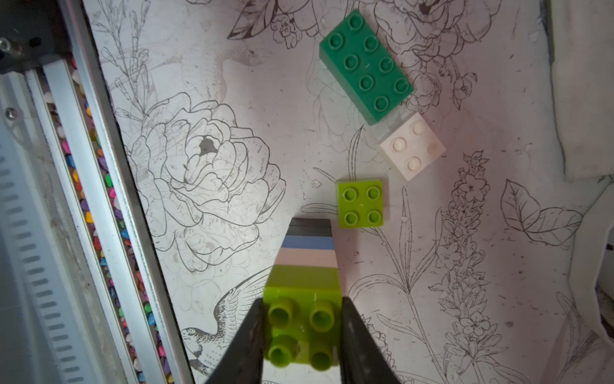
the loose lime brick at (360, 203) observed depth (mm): 156
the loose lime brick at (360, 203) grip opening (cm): 3.2
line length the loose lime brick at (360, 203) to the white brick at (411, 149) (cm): 4.9
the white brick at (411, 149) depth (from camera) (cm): 14.9
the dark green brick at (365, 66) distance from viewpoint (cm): 14.4
